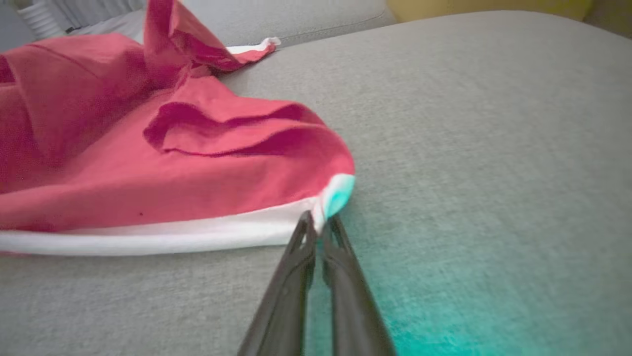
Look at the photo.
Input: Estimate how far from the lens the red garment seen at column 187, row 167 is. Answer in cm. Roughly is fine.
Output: About 11cm
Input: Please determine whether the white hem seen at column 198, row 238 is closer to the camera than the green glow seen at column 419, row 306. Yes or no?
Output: No
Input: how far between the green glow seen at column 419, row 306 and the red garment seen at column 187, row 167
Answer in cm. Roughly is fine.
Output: About 11cm
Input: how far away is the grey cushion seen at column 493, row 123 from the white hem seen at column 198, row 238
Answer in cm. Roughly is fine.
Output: About 16cm
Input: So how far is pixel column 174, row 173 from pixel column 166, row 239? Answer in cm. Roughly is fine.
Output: About 3cm
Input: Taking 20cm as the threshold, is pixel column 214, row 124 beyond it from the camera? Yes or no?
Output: No
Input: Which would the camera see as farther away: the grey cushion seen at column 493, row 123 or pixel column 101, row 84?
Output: Pixel column 101, row 84
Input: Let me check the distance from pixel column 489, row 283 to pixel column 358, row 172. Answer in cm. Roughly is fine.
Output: About 7cm
